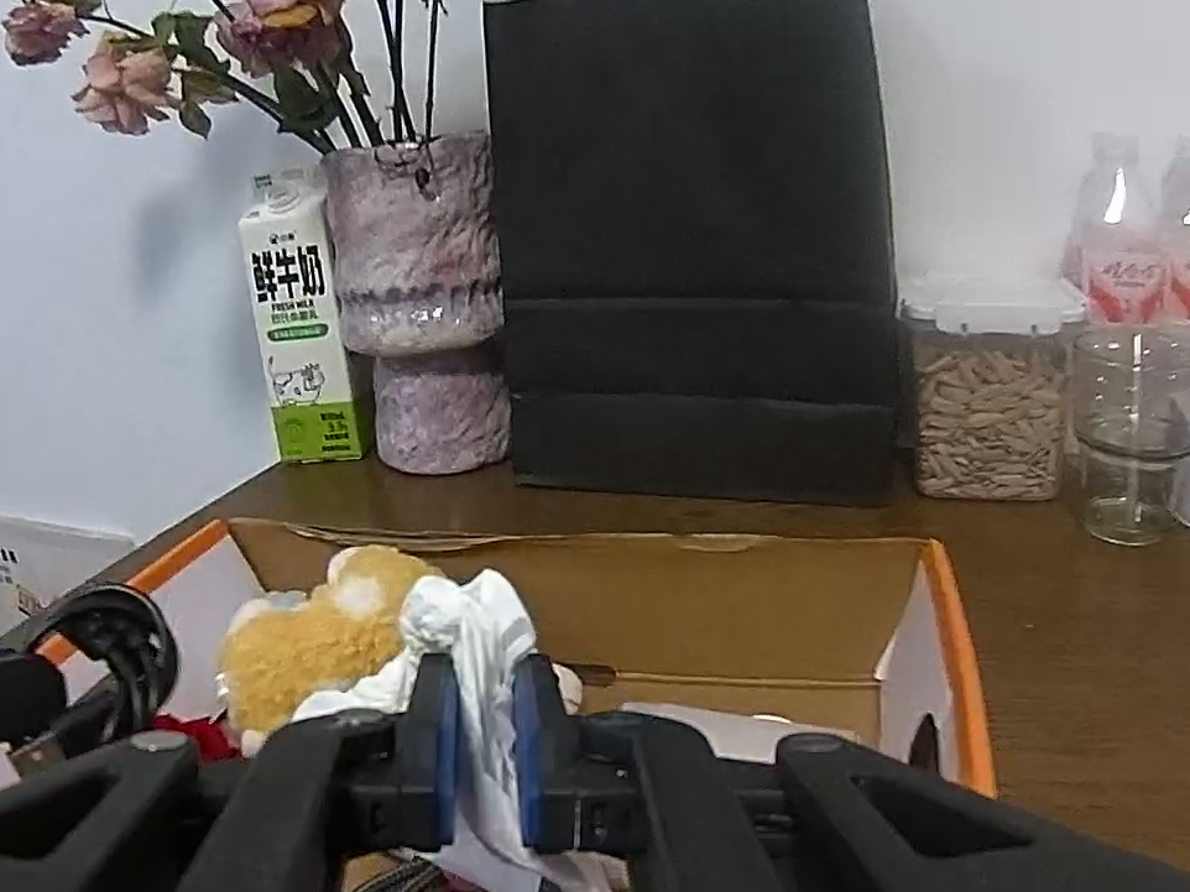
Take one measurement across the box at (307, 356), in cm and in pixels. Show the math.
True size ≈ 23.5 cm
Opposite edges: (274, 174), (326, 458)
Size in the image = √((326 − 274)² + (458 − 174)²) = 289 px
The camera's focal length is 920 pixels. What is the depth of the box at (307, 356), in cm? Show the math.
Distance = focal length × true size / size in the image = 920 × 23.5 / 289 = 74.8 cm
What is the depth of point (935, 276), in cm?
57.0
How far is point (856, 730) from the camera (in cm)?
33.8
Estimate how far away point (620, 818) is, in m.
0.090
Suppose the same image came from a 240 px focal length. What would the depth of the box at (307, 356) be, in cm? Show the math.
Distance = focal length × true size / size in the image = 240 × 23.5 / 289 = 19.5 cm
